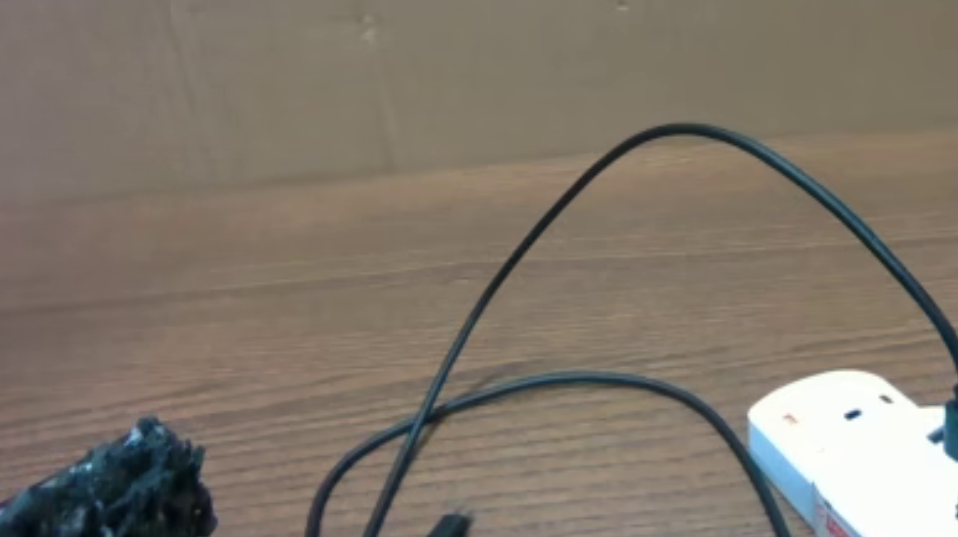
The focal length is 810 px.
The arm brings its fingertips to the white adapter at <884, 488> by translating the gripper 8.8 cm to the right, 12.1 cm down and 11.6 cm forward.
